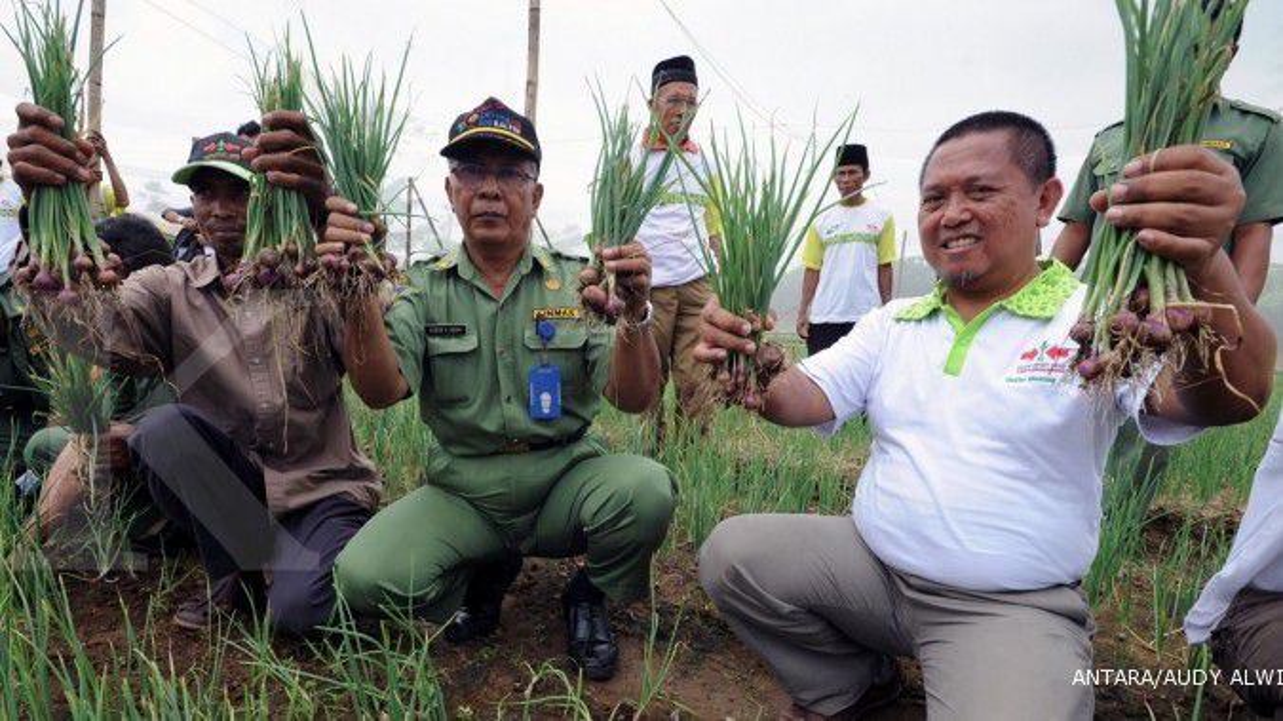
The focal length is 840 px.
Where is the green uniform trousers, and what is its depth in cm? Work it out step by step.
Location: (510, 520)
Opposite edges: (335, 565), (673, 489)
Apparent size = √((673 − 335)² + (565 − 489)²) = 346 px
True size ≈ 64.6 cm
Depth = focal length × true size ÷ apparent size = 840 × 64.6 ÷ 346 = 156.8 cm
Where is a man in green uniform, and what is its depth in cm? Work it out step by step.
Location: (506, 408)
Opposite edges: (483, 105), (592, 676)
Apparent size = √((592 − 483)² + (676 − 105)²) = 581 px
True size ≈ 112.2 cm
Depth = focal length × true size ÷ apparent size = 840 × 112.2 ÷ 581 = 162.2 cm
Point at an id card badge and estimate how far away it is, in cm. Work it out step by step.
Location: (544, 379)
Opposite edges: (544, 320), (544, 419)
Apparent size = 419 − 320 = 99 px
True size ≈ 19.1 cm
Depth = focal length × true size ÷ apparent size = 840 × 19.1 ÷ 99 = 162.1 cm
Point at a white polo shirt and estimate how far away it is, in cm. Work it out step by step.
Location: (979, 438)
Opposite edges: (907, 301), (1055, 583)
Apparent size = √((1055 − 907)² + (583 − 301)²) = 318 px
True size ≈ 47.5 cm
Depth = focal length × true size ÷ apparent size = 840 × 47.5 ÷ 318 = 125.5 cm
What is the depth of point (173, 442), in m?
1.627
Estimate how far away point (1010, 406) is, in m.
1.232
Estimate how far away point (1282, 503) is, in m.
1.232
